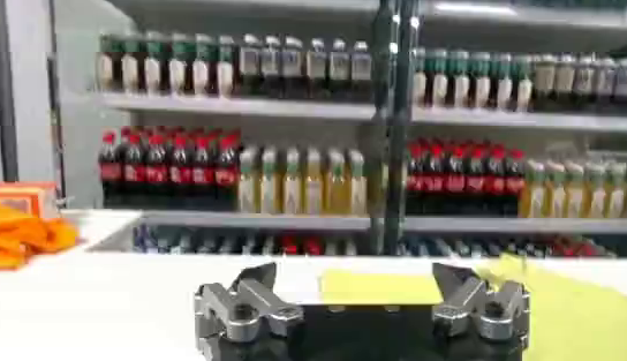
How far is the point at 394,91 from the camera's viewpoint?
109.2 cm

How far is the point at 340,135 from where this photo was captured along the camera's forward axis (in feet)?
4.96

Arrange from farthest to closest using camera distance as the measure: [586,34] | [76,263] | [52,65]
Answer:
[586,34], [52,65], [76,263]

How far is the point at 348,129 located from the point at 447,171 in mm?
437

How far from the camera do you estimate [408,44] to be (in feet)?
3.52

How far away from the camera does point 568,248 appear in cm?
133.7

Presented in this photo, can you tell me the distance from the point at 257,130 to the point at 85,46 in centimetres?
77.3

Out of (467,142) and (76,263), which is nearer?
(76,263)

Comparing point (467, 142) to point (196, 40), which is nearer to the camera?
point (196, 40)

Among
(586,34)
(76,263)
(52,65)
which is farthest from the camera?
(586,34)

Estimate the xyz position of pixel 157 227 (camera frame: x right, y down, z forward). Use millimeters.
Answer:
(-582, 177, 1457)

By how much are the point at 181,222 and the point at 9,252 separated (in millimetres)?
542

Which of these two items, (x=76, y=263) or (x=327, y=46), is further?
(x=327, y=46)

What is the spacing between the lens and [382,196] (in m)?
1.15

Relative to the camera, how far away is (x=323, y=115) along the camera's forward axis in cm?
120.5

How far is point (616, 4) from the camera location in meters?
1.23

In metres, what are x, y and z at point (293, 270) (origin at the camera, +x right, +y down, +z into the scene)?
(-0.034, 0.156, 0.666)

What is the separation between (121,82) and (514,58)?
4.223ft

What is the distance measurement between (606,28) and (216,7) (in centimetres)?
133.6

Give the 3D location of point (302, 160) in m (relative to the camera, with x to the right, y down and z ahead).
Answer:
(-0.034, -0.065, 1.264)

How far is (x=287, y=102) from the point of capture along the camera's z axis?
1213 mm

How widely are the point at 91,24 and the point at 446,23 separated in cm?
135.7

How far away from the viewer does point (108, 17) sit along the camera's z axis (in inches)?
59.60
